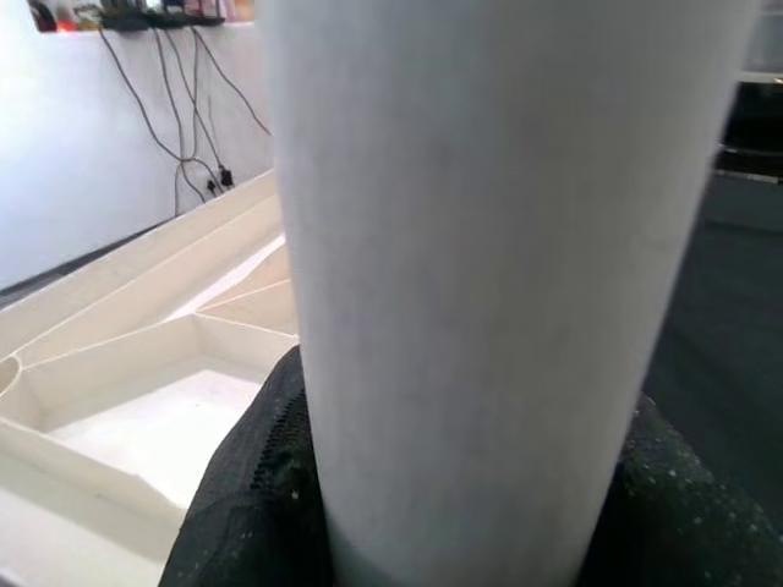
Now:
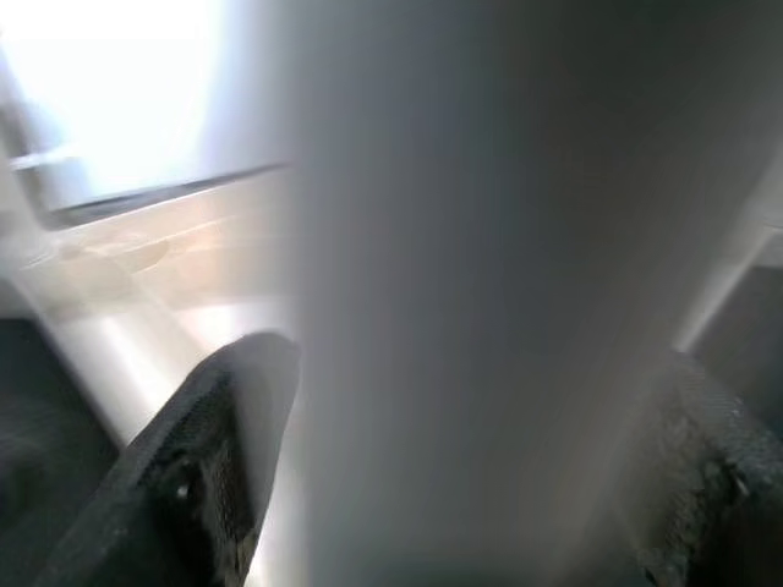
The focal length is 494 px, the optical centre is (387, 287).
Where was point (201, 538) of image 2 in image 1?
on the gripper
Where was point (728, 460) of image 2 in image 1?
on the gripper
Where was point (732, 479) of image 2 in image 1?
on the gripper
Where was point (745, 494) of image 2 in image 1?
on the gripper
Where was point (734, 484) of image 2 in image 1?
on the gripper
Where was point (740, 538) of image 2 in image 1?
on the gripper
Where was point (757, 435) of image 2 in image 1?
on the gripper
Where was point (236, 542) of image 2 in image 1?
on the gripper
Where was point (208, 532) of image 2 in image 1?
on the gripper
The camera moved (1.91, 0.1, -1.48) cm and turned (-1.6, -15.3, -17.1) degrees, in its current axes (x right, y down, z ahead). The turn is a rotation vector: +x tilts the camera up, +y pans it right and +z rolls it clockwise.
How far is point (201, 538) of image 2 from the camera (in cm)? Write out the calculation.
Same point in image 1: it moves with the camera, so can't triangulate
Depth ≈ 6.2 cm
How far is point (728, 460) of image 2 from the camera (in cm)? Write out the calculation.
Same point in image 1: it moves with the camera, so can't triangulate
Depth ≈ 6.5 cm
